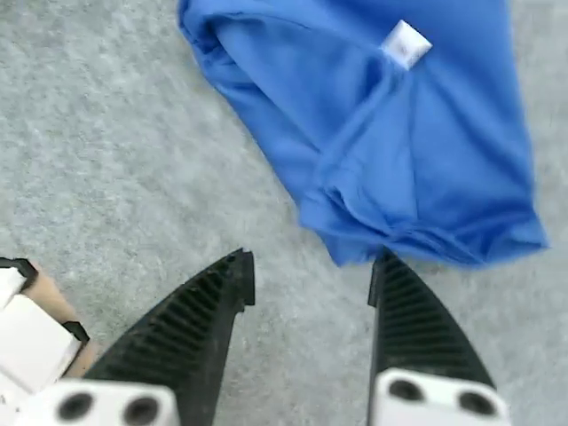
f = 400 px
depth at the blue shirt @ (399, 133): 20.7 centimetres
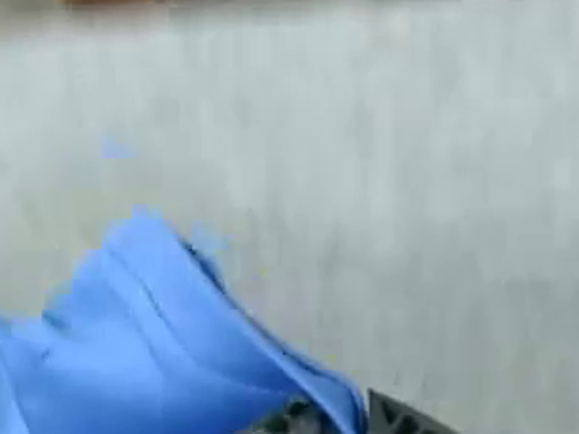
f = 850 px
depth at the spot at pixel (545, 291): 38.0 centimetres
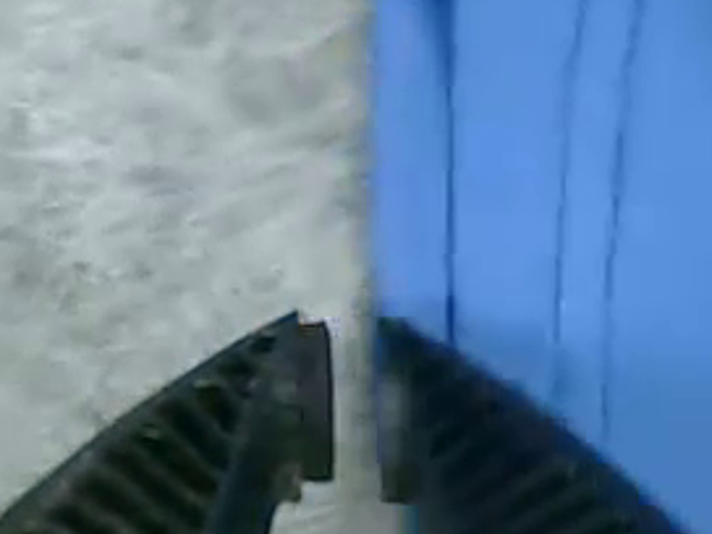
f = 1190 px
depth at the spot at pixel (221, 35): 12.2 centimetres
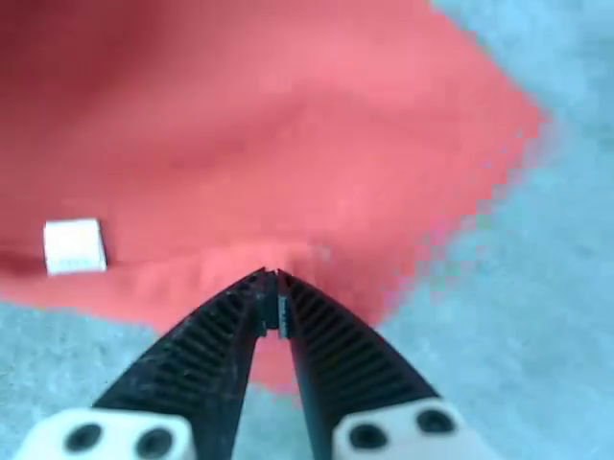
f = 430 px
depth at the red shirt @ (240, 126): 14.9 centimetres
